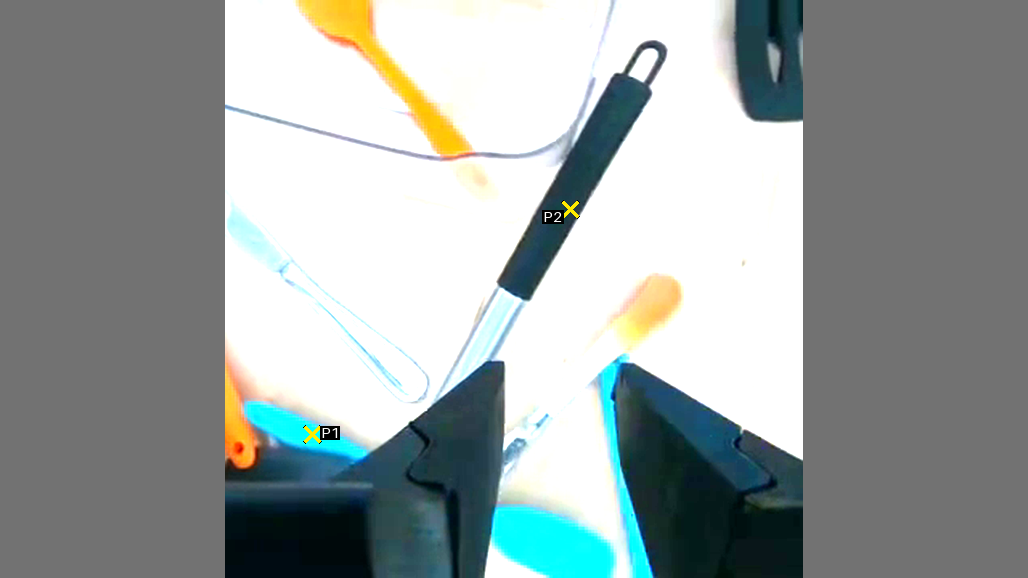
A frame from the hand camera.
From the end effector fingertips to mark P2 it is 137 mm.
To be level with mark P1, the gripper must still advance 130 mm.
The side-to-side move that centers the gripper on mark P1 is 112 mm left.
